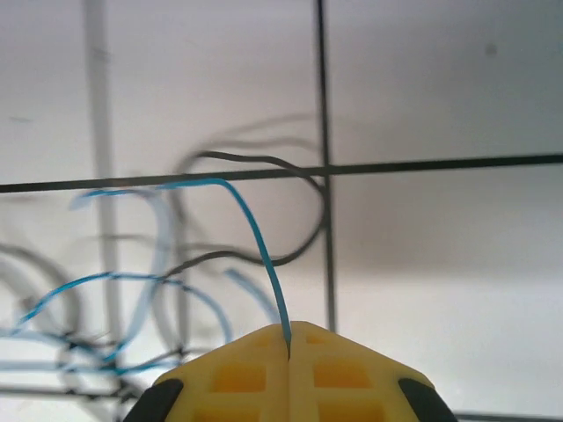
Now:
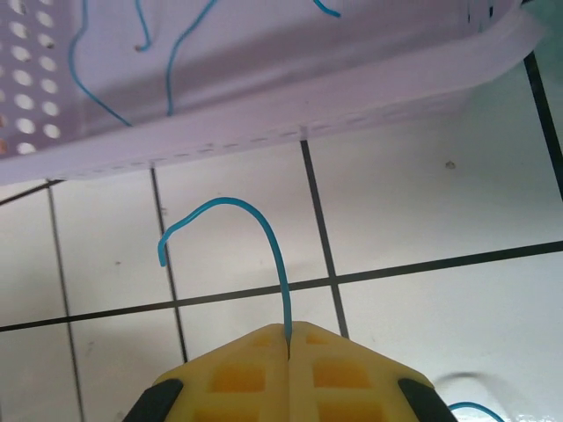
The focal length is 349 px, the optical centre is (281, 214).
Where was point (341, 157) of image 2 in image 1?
[363, 18]
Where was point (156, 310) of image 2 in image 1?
[71, 190]
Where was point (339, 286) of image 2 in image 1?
[332, 178]
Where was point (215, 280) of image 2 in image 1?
[166, 157]
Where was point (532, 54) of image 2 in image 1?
out of view
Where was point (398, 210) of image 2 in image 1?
[420, 94]
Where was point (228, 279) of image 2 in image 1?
[184, 156]
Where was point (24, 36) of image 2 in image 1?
out of view
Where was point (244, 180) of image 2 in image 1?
[227, 28]
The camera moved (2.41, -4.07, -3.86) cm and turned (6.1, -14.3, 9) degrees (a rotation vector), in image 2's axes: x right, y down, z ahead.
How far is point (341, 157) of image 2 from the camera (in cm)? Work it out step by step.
Same point in image 1: (363, 18)
Lens distortion: small
Corrected for the turn = (363, 18) rotated by (-6.1, 14.3, -9) degrees = (424, 33)
Shift in y = 33 − 157 = -124 px
Pixels from centre = 33 − 214 = -181 px
Depth = (focal length × move down − pixels from centre × move ahead) ÷ shift = (349 × (-4.07) − (-181) × (-3.86)) ÷ (-124) = (-1420.43 − 698.66) ÷ (-124) = -2119.09 ÷ (-124) = 17.1 cm
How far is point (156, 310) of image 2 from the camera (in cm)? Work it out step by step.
Same point in image 1: (71, 190)
Lens distortion: small
Corrected for the turn = (71, 190) rotated by (-6.1, 14.3, -9) degrees = (177, 251)
Shift in y = 251 − 310 = -59 px
Pixels from centre = 251 − 214 = 37 px
Depth = (focal length × move down − pixels from centre × move ahead) ÷ shift = (349 × (-4.07) − 37 × (-3.86)) ÷ (-59) = (-1420.43 − (-142.82)) ÷ (-59) = -1277.61 ÷ (-59) = 21.7 cm
